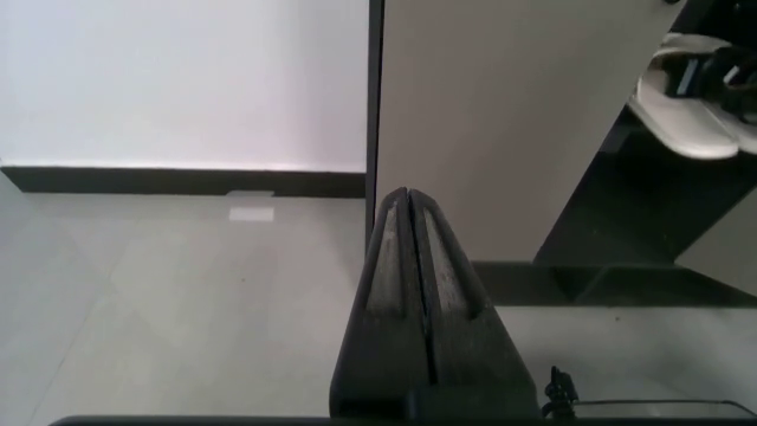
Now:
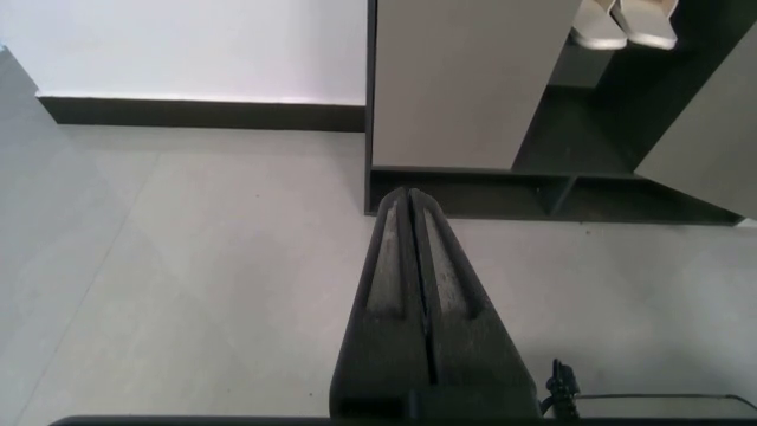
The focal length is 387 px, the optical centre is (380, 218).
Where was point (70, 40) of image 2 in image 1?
[32, 109]
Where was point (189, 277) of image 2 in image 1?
[162, 392]
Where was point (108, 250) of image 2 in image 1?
[67, 357]
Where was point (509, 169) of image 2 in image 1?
[531, 262]
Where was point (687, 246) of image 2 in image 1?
[732, 335]
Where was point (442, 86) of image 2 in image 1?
[459, 188]
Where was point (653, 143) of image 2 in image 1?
[699, 235]
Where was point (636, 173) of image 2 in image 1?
[677, 263]
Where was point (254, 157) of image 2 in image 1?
[242, 232]
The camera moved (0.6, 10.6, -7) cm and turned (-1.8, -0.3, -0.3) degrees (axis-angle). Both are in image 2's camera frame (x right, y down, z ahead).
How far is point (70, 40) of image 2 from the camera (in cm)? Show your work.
Match in image 1: (32, 109)
Lens distortion: too large to triangulate
Depth ~ 58.6 cm
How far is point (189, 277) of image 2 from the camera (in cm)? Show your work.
Match in image 1: (162, 392)
Lens distortion: small
Corrected for the turn = (162, 392) rotated by (1.8, 0.3, 0.3) degrees = (167, 376)
Parallax in y = 376 - 277 = 99 px
Pixels from centre = 376 - 218 = 158 px
Depth = (focal length * move down - pixels from centre * move ahead) / parallax = (387 * 10.6 - 158 * (-7)) / 99 = (4102.2 - (-1106)) / 99 = 5208.2 / 99 = 52.6 cm
